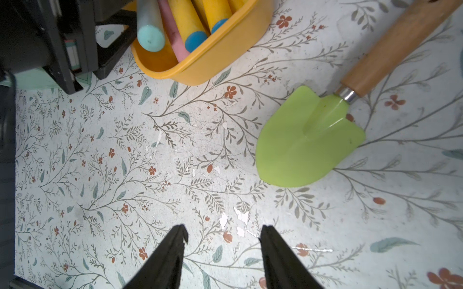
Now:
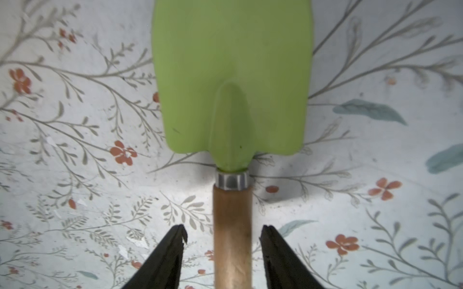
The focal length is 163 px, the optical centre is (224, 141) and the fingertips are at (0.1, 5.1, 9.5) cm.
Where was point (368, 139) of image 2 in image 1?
out of view
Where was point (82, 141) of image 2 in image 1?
[245, 130]
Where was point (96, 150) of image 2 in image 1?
[250, 137]
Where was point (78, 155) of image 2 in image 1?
[236, 137]
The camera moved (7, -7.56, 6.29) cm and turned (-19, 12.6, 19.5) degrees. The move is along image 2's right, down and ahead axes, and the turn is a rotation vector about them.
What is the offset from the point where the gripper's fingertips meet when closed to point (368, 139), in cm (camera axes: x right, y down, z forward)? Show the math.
In image 1: out of view, so can't triangulate
Depth ~ 8.8 cm
Right of the camera = (x - centre x) * depth / focal length = (368 - 224) * 8.8 / 163 = 7.8 cm
Down from the camera = (y - centre y) * depth / focal length = (139 - 141) * 8.8 / 163 = -0.1 cm
Offset = (right, down, depth) - fingertips = (7.8, -0.1, 8.8) - (0.1, 5.1, 9.5) = (7.7, -5.2, -0.7) cm
Between the fingers? no
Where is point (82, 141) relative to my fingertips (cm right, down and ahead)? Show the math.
In image 1: (245, 130)
Lens distortion: small
With the camera's turn undone = (245, 130) rotated by (19, -12.6, -19.5) degrees = (195, 72)
Parallax in x = 195 - 82 = 113 px
Pixels from centre = 195 - 224 = -29 px
Depth = (focal length * move right - pixels from centre * move ahead) / parallax = (163 * 7 - (-29) * 6.29) / 113 = (1141 - (-182.41)) / 113 = 1323.41 / 113 = 11.7 cm
Right of the camera = (x - centre x) * depth / focal length = (82 - 224) * 11.7 / 163 = -10.2 cm
Down from the camera = (y - centre y) * depth / focal length = (141 - 141) * 11.7 / 163 = 0.0 cm
Offset = (right, down, depth) - fingertips = (-10.2, 0.0, 11.7) - (0.1, 5.1, 9.5) = (-10.3, -5.1, 2.2) cm
Between the fingers? no
